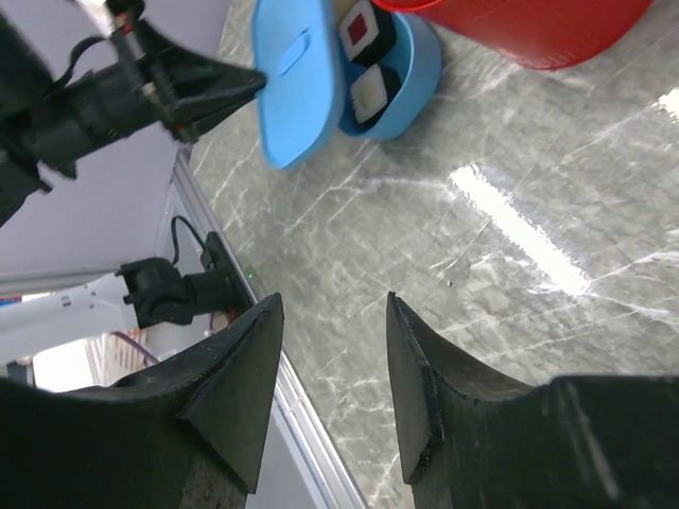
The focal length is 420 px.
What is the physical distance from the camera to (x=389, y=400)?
0.406 m

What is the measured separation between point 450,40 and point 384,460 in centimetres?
39.1

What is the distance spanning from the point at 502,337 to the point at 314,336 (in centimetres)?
24.0

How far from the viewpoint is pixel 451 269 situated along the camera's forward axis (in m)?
0.342

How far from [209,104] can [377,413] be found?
0.333 m

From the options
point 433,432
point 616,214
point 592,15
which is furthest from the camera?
point 616,214

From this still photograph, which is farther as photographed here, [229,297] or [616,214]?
[229,297]

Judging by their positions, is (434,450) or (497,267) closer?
(434,450)

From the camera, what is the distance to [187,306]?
0.560 m

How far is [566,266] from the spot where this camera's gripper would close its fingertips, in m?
0.195

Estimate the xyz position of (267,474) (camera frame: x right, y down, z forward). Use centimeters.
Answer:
(-11.5, 32.4, 60.3)

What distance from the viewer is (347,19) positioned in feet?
1.207

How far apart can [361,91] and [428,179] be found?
0.098 meters

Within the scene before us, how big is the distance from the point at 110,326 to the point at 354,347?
0.306 meters

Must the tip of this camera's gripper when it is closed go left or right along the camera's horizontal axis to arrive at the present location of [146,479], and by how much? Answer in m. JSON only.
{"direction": "left", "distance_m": 0.023}

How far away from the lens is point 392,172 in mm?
383

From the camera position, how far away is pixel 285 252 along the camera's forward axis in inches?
20.68

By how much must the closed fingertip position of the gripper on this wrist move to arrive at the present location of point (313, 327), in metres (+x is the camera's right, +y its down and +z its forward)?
(-0.034, 0.070, 0.343)

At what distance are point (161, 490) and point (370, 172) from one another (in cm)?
36.2

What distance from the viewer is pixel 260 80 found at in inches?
14.46

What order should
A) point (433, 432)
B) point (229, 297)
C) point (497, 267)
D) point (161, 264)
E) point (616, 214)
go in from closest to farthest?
point (433, 432)
point (616, 214)
point (497, 267)
point (161, 264)
point (229, 297)

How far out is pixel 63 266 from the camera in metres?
0.810

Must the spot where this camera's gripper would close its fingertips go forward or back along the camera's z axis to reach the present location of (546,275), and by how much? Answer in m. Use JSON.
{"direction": "forward", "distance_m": 0.135}

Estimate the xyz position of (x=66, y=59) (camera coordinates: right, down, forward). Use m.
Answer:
(-0.383, -0.263, 0.563)

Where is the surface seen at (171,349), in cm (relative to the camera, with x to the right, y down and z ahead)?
(-36.9, 20.4, 87.3)

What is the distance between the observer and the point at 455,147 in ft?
1.083

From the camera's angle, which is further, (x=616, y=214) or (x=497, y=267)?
(x=497, y=267)
